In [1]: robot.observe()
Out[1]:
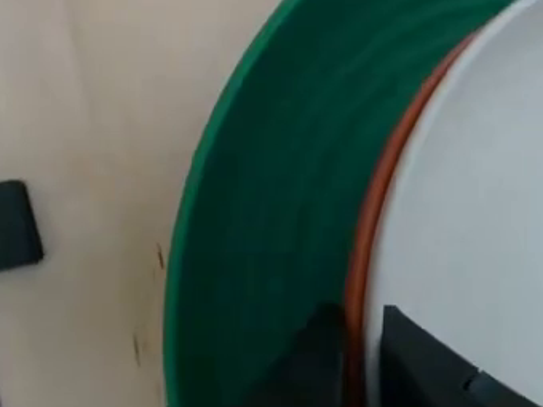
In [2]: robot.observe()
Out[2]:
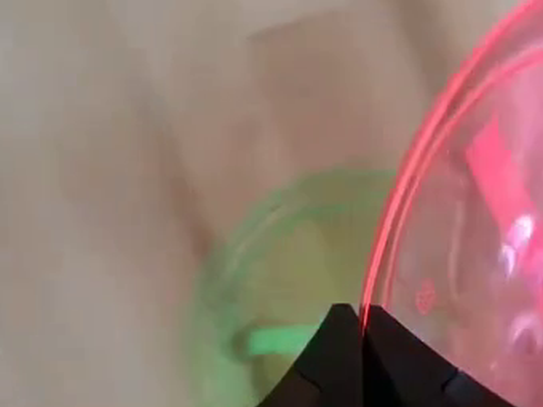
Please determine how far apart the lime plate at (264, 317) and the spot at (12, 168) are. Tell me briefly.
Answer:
117mm
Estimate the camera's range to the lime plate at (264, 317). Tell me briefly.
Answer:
Roughly 234mm.
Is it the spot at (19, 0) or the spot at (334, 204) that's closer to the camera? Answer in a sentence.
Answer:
The spot at (19, 0) is the nearer one.
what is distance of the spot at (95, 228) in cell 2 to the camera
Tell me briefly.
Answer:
About 212mm.
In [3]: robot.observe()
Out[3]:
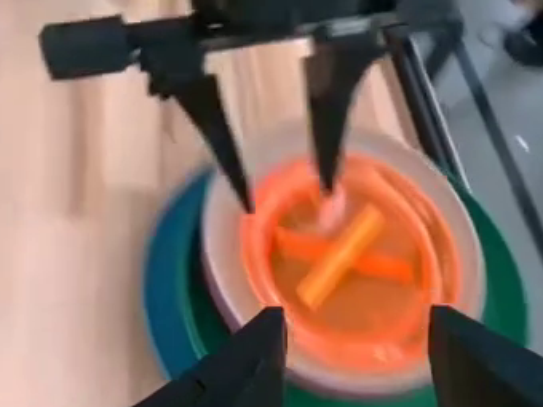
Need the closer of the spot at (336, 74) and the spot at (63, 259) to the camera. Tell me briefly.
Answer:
Going with the spot at (336, 74).
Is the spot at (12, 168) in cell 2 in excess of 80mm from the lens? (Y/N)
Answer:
Y.
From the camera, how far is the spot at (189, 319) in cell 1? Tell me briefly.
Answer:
About 147mm from the camera.
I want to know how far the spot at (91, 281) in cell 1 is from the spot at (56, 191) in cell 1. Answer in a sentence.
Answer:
It comes to 28mm.
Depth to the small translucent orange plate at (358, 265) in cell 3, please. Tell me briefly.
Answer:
About 360mm from the camera.
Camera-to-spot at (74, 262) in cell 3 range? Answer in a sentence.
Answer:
The spot at (74, 262) in cell 3 sits about 358mm away.
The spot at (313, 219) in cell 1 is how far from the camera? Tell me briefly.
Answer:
About 162mm from the camera.
